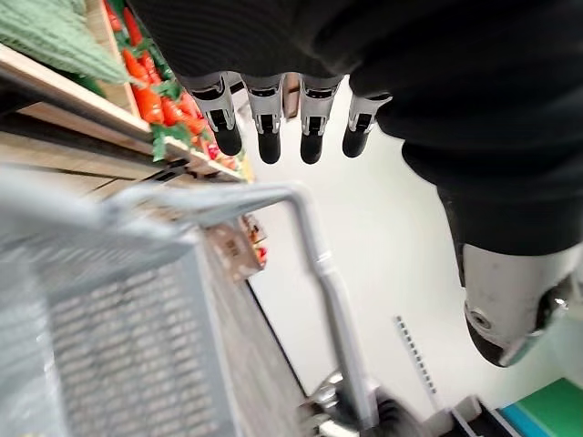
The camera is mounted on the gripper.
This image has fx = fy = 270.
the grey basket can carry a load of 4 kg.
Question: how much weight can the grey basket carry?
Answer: it can carry 4 kg.

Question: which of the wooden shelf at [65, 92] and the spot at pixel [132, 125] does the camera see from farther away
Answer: the spot at pixel [132, 125]

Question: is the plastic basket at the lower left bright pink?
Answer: no, it's grey.

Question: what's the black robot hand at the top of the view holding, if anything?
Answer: nothing, it's empty

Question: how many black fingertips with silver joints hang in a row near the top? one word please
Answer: four

